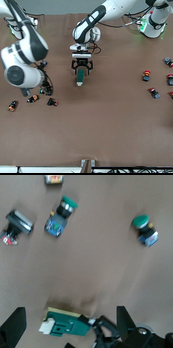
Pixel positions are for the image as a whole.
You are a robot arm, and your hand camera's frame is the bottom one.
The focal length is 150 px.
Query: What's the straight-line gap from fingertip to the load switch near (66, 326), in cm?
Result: Something like 23.4 centimeters.
